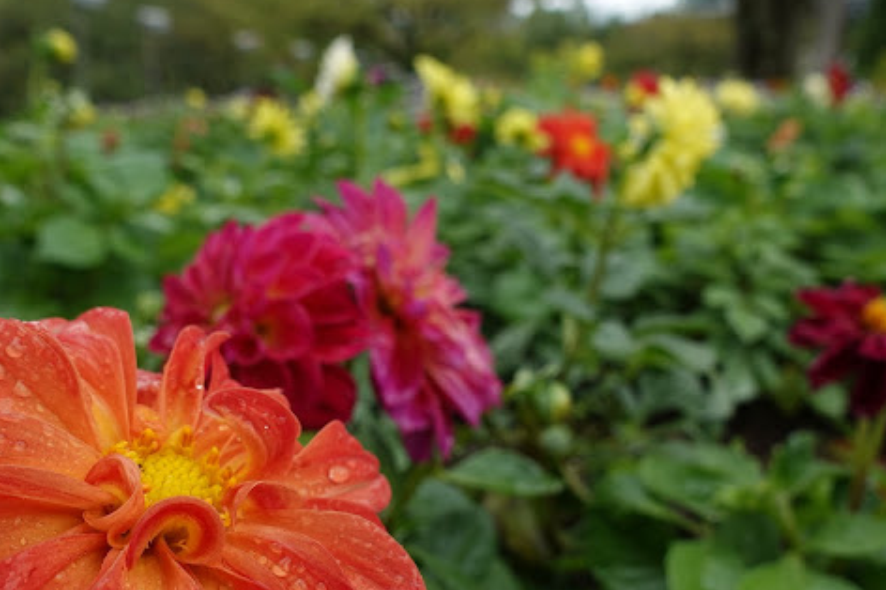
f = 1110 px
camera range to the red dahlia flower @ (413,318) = 32.9 cm.
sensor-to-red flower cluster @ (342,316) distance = 31.4 cm.
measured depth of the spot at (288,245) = 31.4 cm.
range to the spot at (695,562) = 45.3 cm.
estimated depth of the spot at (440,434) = 33.2 cm.
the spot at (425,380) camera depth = 33.4 cm.
